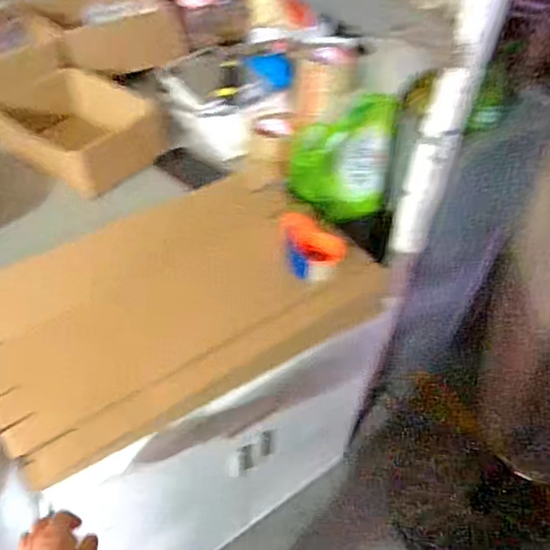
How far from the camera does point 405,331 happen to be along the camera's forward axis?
4.575 feet

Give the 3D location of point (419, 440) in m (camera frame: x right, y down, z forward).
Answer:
(0.380, 0.435, 1.323)

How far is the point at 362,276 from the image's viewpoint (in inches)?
38.96

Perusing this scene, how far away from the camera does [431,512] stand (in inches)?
49.45

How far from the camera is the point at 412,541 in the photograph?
1.257 metres

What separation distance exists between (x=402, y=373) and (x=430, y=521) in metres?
0.386

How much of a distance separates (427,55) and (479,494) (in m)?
0.967

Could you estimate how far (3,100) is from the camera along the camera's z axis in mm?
1171

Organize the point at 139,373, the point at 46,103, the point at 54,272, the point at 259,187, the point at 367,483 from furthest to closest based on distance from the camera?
the point at 367,483
the point at 46,103
the point at 259,187
the point at 54,272
the point at 139,373

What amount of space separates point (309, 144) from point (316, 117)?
5.3 centimetres

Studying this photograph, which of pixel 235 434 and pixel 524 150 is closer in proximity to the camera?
pixel 235 434

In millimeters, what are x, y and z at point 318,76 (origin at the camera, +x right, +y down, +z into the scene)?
(83, -381, 1083)

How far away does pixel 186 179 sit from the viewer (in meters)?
1.137

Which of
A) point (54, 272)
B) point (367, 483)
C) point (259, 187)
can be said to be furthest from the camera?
point (367, 483)

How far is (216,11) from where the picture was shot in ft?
5.159

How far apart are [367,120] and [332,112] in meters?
0.072

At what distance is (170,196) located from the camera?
1.113 m

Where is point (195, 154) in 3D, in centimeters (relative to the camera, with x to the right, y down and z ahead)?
(-17.3, -25.2, 114.8)

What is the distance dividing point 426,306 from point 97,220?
2.733 feet

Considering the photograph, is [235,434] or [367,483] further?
[367,483]

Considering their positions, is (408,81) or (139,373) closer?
(139,373)

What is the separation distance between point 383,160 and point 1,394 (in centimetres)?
86.3

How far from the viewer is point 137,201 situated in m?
1.095
